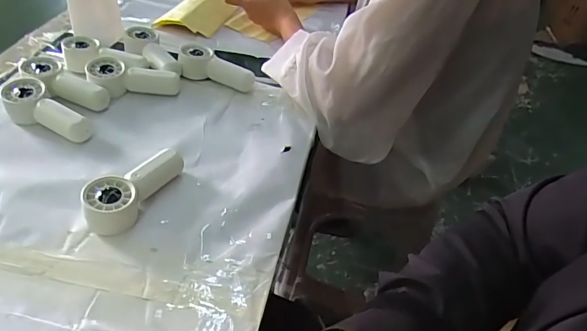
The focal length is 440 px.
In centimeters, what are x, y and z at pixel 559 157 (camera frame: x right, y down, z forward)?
(99.2, -3.0, 164.1)

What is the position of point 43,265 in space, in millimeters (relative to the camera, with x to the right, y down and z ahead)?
(-213, 85, 375)

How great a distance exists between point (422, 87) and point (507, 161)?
1.298 meters

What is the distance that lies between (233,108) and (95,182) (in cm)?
21.7

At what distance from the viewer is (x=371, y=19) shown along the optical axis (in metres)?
0.494

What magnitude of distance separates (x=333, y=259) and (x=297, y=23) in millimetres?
774

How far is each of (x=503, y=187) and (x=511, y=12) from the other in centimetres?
121.0

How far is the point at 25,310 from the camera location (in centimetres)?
34.3

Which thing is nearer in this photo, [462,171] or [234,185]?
[234,185]

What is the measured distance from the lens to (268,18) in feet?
2.337

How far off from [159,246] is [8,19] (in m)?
0.832

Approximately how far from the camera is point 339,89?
0.525 m

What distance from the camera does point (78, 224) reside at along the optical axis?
0.408 m

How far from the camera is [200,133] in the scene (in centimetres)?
52.7

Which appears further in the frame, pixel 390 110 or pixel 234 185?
pixel 390 110

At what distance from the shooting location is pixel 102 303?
14.04 inches

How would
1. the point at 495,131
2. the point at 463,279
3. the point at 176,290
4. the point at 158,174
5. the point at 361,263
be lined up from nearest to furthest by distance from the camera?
the point at 463,279 → the point at 176,290 → the point at 158,174 → the point at 495,131 → the point at 361,263

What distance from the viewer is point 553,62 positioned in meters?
2.198

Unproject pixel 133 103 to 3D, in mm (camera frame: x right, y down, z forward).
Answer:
(-202, -79, 557)

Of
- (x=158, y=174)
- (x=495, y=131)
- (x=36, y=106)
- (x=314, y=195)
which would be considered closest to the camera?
(x=158, y=174)

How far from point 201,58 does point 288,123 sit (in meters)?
0.157

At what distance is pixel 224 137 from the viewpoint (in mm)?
529

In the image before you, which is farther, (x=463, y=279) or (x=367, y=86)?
(x=367, y=86)
